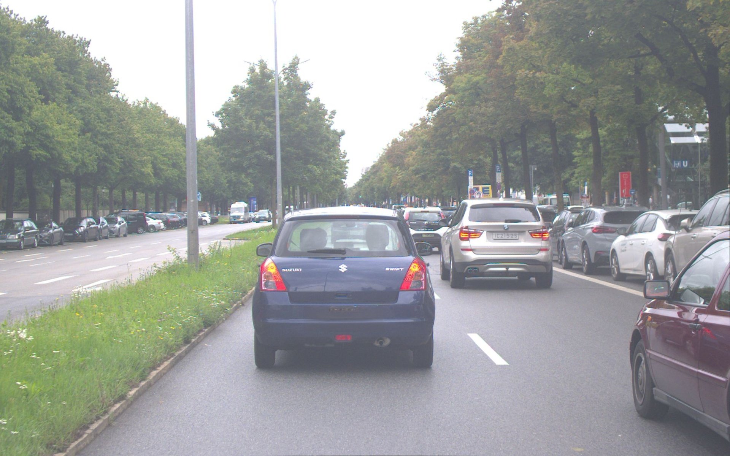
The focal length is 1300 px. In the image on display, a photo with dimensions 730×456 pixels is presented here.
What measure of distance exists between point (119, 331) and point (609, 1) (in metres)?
16.7

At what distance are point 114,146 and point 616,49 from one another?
5309 centimetres

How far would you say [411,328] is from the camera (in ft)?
36.5

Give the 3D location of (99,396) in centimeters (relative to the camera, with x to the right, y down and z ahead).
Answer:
(-179, 117, 886)

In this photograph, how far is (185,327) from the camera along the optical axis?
13.4 metres

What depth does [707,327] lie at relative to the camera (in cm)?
784

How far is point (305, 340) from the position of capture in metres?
11.1

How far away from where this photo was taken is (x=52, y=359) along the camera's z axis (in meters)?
10.0

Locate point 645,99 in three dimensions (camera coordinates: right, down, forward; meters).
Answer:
(7.90, -3.44, 36.42)

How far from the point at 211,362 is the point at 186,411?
322cm

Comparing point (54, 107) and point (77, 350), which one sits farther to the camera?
point (54, 107)

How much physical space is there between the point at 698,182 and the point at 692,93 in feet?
127

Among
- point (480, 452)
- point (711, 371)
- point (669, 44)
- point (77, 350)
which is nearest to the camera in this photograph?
point (711, 371)

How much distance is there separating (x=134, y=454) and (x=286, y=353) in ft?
10.3

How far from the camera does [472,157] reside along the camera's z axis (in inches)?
2980

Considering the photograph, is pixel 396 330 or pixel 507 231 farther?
pixel 507 231

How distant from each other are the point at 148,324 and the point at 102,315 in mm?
709

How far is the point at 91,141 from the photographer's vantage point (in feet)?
235

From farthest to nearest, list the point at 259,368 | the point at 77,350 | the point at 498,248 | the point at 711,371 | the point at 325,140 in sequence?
the point at 325,140, the point at 498,248, the point at 259,368, the point at 77,350, the point at 711,371

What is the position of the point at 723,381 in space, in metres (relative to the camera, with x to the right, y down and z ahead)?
(2.02, 0.88, 7.29)

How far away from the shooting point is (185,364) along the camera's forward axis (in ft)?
39.8

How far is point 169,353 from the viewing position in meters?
11.6

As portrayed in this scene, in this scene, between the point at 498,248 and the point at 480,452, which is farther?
the point at 498,248
